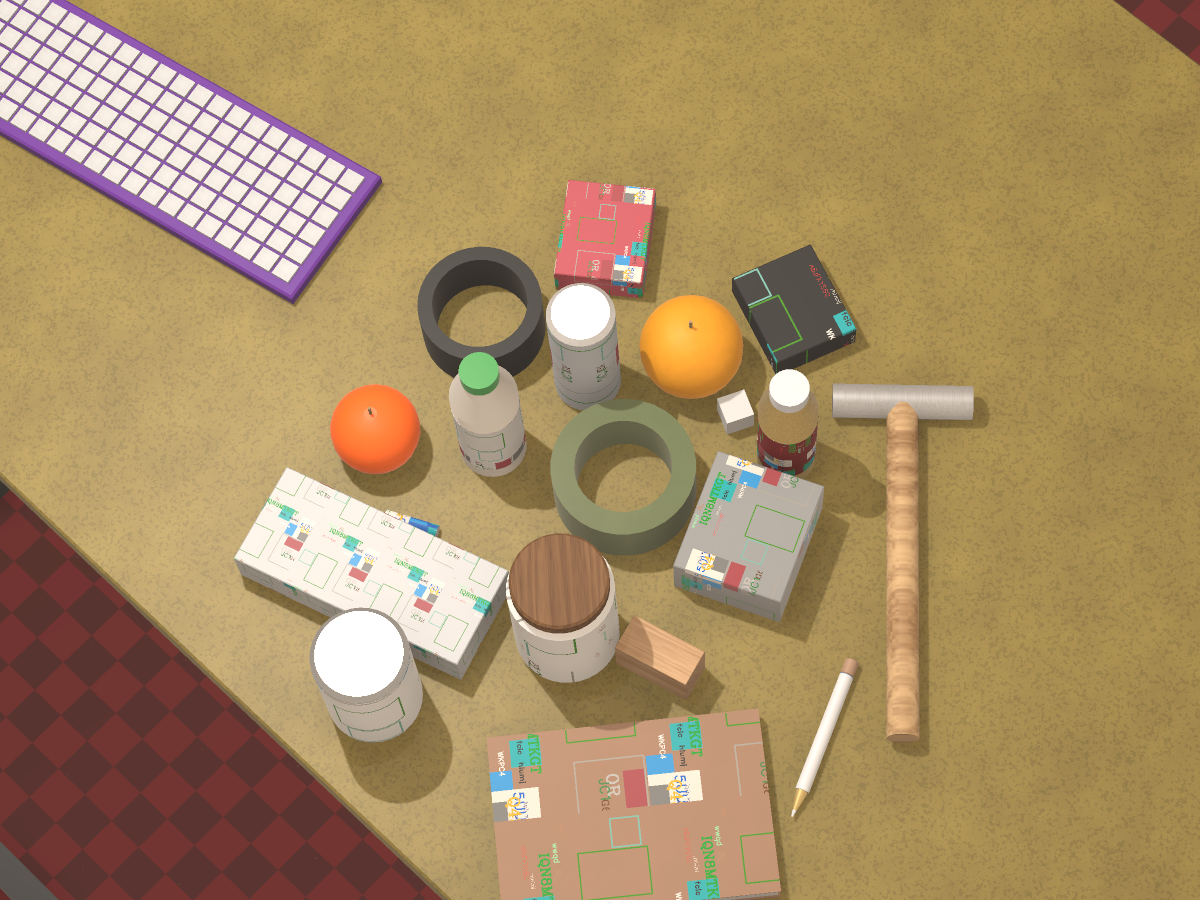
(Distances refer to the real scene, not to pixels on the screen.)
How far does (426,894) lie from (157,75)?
108.2 centimetres

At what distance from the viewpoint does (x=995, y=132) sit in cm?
241.0

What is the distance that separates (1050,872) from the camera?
2.177 meters

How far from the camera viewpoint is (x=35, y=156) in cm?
243.7

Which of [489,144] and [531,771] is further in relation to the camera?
[489,144]

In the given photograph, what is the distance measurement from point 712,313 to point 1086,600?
365mm

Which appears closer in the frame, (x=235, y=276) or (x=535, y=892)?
(x=535, y=892)

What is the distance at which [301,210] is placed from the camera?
2.389 m

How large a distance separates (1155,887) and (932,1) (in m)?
0.770

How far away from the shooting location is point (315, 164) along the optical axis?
2405 mm

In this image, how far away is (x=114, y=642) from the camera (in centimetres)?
327.6

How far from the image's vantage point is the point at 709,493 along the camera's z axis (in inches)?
88.56

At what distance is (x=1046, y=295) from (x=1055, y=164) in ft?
0.390

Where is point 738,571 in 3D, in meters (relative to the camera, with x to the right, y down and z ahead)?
(0.105, 0.092, 2.225)

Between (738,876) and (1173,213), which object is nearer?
(738,876)

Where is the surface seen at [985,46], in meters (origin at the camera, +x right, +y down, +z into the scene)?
(0.322, -0.337, 2.440)

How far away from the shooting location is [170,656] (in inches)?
128.65
